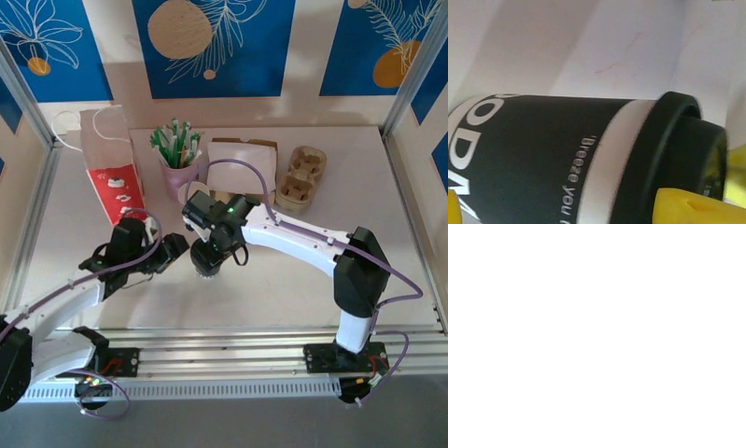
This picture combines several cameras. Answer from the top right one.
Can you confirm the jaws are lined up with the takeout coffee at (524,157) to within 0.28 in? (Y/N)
N

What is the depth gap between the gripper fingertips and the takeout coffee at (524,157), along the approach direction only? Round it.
4 cm

